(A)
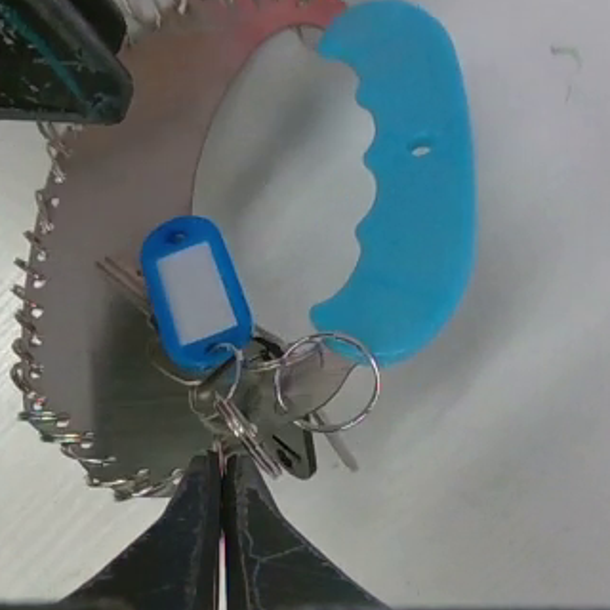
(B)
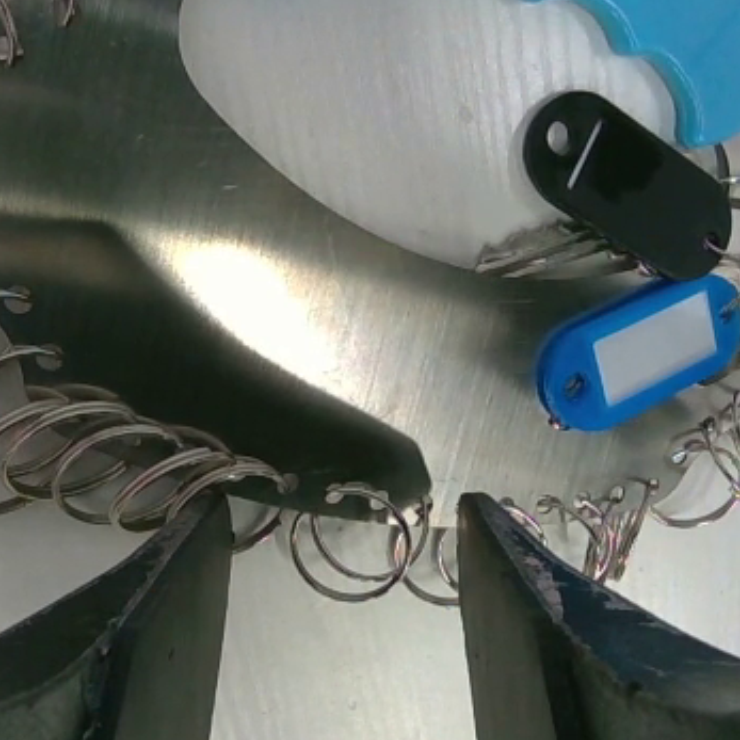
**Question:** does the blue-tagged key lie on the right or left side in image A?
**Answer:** left

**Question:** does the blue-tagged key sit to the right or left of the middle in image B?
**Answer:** right

